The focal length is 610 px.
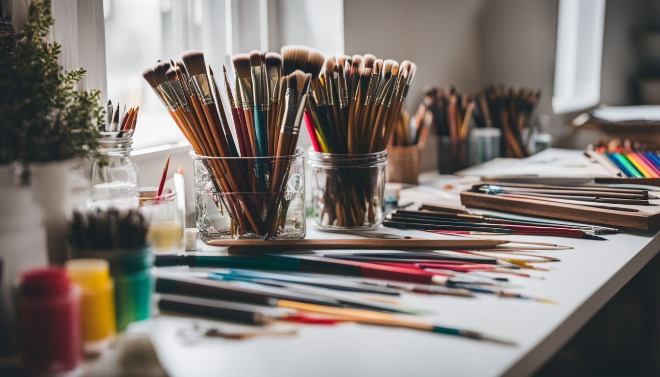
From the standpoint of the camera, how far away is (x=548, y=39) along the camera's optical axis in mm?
2547

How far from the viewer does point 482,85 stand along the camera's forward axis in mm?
2234

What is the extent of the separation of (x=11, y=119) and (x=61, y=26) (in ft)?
1.00

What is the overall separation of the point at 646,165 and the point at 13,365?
1333mm

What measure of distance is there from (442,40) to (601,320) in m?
0.95

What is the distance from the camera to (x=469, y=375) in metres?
0.54

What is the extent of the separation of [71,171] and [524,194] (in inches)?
32.6

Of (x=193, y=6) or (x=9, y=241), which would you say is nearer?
(x=9, y=241)

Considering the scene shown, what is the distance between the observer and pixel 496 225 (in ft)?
3.48

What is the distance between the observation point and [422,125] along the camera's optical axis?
159 cm

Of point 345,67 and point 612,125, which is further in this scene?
point 612,125

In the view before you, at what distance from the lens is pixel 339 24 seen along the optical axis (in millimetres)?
1460

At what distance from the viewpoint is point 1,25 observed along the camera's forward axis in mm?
792

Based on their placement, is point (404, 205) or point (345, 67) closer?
point (345, 67)

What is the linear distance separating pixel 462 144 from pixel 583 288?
0.94 metres

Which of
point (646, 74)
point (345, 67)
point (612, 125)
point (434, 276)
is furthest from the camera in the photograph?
point (646, 74)

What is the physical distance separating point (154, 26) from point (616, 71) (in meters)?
2.82

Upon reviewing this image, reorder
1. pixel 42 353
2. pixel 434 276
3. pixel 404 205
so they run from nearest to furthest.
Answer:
pixel 42 353, pixel 434 276, pixel 404 205

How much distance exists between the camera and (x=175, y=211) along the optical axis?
0.87 meters

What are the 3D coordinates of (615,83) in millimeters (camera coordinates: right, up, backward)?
(1554, 574, -3316)

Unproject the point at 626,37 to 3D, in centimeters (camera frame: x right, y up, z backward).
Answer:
(167, 86, -344)

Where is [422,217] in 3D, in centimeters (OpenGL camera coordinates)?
(17, -5, -110)

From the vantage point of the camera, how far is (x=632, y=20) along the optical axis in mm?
3512
